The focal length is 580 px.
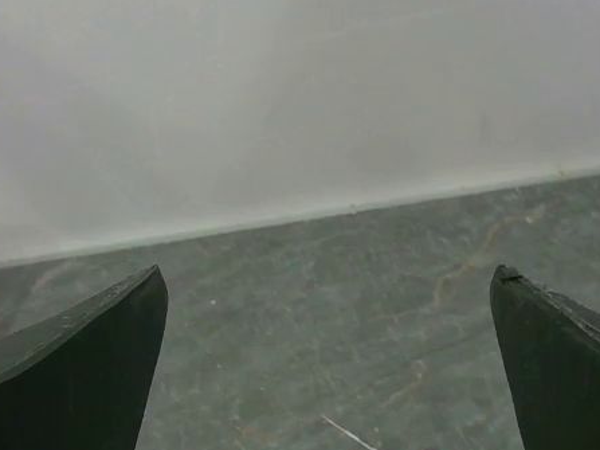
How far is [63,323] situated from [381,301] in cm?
56.3

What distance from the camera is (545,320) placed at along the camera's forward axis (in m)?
0.111

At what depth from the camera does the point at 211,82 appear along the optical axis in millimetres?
691

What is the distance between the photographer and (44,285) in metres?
0.828

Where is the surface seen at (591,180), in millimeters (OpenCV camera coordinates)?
(362, -55, 697)

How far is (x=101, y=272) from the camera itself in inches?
32.08

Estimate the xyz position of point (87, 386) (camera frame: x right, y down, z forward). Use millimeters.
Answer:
(-37, 29, 105)

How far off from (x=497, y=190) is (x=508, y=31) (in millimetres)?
201

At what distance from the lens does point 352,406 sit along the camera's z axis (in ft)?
1.851

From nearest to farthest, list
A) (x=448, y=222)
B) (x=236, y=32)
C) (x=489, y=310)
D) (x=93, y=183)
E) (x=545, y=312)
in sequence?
(x=545, y=312) < (x=489, y=310) < (x=236, y=32) < (x=448, y=222) < (x=93, y=183)

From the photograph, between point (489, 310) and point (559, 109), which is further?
point (559, 109)

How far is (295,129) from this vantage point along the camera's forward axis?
0.725 metres

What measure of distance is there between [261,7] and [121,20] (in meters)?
0.158

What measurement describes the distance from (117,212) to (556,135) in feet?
1.972

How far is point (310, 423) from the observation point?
56.2cm

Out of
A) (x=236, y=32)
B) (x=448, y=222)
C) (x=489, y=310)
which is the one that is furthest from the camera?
(x=448, y=222)

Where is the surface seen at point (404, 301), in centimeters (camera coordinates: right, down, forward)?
(11.7, 8.4, 63.9)

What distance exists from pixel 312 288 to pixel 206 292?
13.8cm

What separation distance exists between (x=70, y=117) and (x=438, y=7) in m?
0.464

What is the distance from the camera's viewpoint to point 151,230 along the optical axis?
84.8cm

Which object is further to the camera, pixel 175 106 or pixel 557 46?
pixel 175 106

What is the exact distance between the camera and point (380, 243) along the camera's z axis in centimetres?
71.3

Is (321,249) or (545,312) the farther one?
(321,249)
